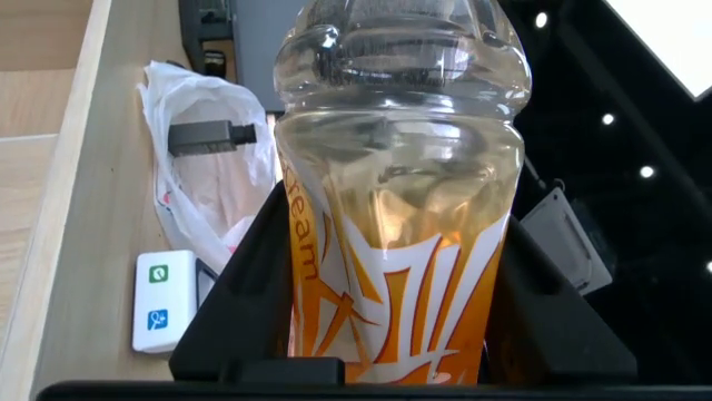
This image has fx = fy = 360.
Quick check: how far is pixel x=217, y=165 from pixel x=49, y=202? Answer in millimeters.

500 millimeters

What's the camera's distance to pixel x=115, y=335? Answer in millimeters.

338 millimeters

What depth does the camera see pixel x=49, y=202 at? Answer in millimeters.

293 millimeters

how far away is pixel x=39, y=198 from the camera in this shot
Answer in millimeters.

296 millimeters

